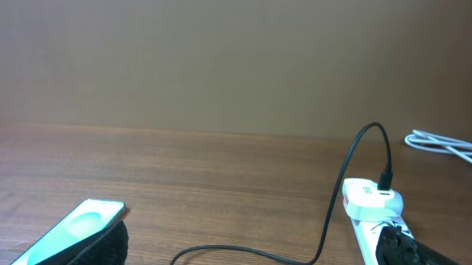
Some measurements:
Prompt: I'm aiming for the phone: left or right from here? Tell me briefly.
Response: Left for the phone.

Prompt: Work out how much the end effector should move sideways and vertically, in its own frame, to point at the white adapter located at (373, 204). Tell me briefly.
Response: You'd move 15.1 cm to the right and 13.5 cm down.

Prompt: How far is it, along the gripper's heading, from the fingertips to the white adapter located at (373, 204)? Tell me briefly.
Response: 19.4 cm more.

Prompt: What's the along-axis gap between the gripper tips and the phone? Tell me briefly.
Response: It's 21.7 cm.

